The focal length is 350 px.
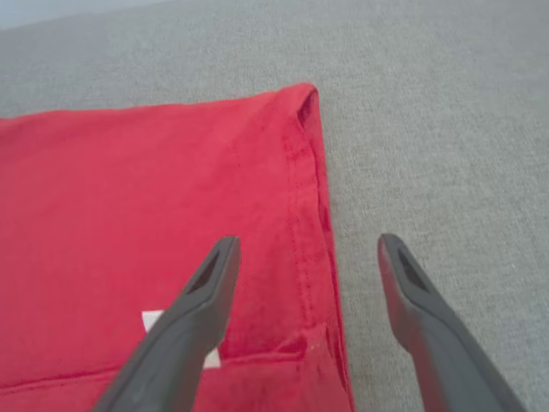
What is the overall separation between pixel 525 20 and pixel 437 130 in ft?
0.508

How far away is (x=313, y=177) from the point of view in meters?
0.196

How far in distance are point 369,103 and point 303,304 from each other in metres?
0.142

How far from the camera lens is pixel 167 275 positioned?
0.599 feet

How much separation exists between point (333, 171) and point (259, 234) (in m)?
0.058

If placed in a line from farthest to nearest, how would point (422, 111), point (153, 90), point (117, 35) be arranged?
point (117, 35) > point (153, 90) > point (422, 111)

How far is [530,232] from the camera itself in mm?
169

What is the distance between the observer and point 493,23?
10.49 inches

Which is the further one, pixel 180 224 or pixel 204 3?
pixel 204 3

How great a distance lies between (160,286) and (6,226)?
0.103 metres

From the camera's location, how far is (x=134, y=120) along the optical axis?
0.243m

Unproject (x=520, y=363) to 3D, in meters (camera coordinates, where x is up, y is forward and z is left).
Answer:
(-0.072, 0.140, -0.113)

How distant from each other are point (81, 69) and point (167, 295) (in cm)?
20.5

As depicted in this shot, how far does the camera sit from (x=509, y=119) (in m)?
0.210

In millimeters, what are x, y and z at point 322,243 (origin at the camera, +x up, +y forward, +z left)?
(-19, 174, -24)

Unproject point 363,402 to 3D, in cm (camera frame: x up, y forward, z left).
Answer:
(-8.7, 14.4, -3.9)

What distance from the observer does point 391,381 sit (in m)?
0.146

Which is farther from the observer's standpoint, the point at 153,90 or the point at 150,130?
the point at 153,90

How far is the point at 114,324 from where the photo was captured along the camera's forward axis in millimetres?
174

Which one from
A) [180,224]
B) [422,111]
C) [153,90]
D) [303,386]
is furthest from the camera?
[153,90]

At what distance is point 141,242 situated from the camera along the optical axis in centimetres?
19.4

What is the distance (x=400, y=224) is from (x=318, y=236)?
46 mm

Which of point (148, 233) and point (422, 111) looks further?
point (422, 111)
